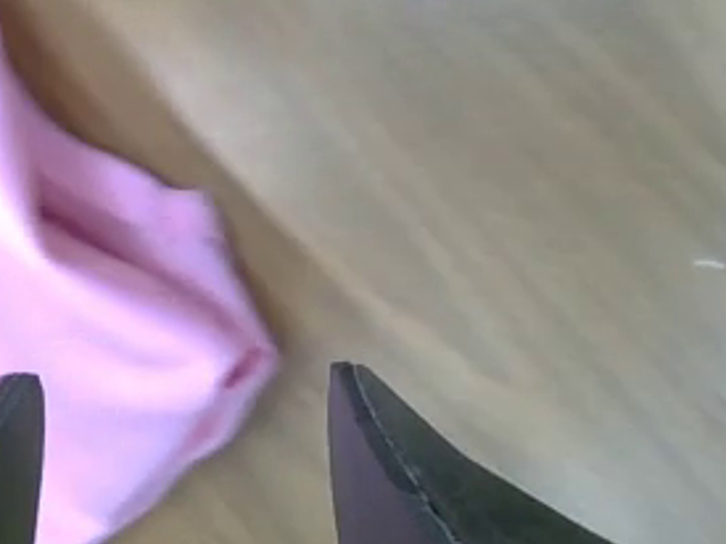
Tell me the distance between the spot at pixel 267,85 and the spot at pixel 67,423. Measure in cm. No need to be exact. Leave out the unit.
10

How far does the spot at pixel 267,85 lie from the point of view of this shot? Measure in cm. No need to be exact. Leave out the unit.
26

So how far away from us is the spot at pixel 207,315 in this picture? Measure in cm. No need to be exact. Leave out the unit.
24

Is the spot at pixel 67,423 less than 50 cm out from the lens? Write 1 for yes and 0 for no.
1

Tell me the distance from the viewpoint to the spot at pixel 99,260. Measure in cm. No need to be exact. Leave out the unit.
23

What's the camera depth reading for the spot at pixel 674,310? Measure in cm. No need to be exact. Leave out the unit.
25

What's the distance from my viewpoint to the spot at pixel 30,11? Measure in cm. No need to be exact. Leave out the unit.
27

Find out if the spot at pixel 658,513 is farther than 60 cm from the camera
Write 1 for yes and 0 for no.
0

